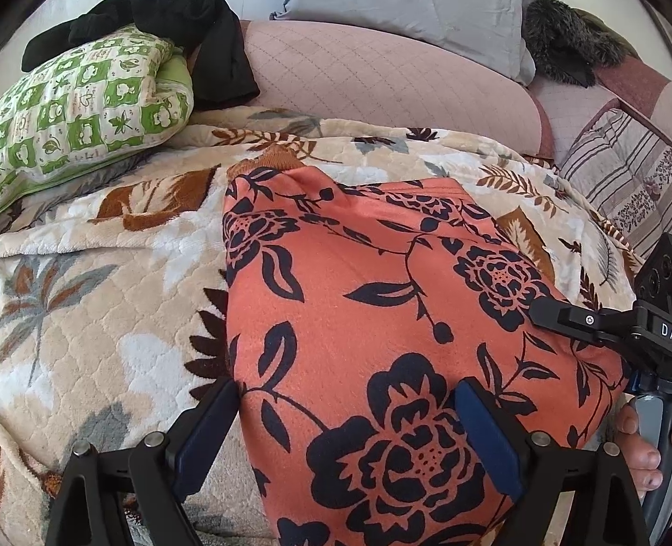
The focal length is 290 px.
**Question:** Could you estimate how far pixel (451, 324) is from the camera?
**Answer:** 4.9 inches

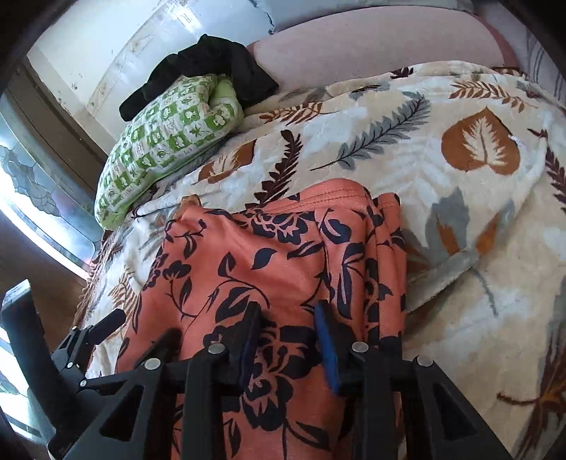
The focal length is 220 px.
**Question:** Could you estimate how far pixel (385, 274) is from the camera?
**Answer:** 4.5 inches

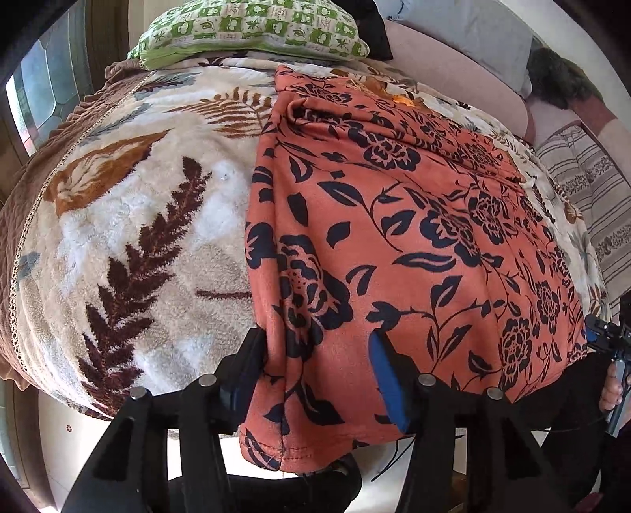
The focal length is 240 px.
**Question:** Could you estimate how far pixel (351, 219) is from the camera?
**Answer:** 6.3 inches

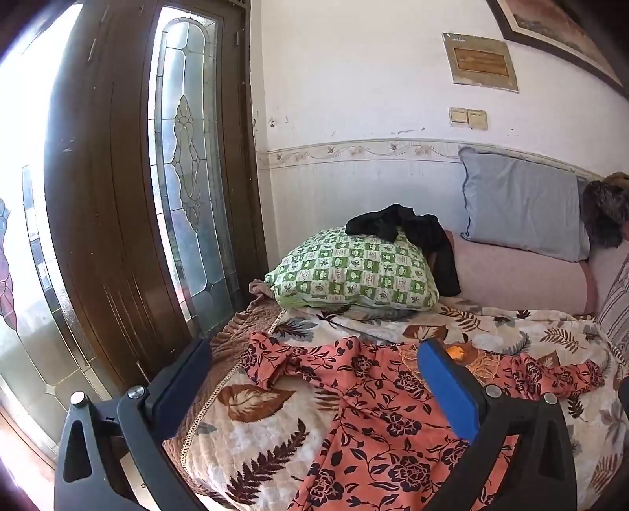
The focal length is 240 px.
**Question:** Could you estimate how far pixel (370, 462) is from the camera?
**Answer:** 11.4 inches

